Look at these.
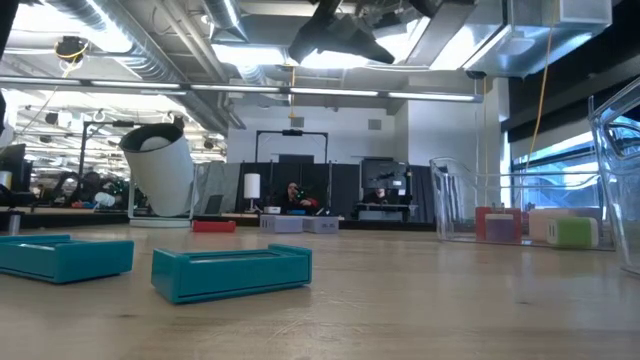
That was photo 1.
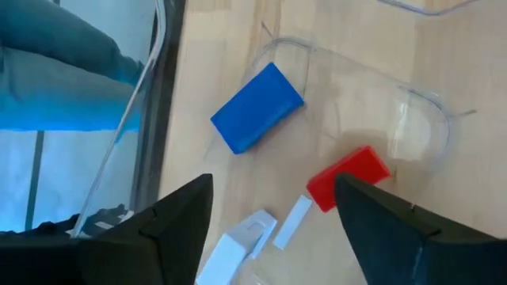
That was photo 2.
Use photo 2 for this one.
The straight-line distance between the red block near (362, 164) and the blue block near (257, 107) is 7.9 cm.
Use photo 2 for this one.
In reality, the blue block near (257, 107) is 3.6 cm wide.
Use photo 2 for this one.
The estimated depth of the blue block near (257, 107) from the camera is 18.2 cm.
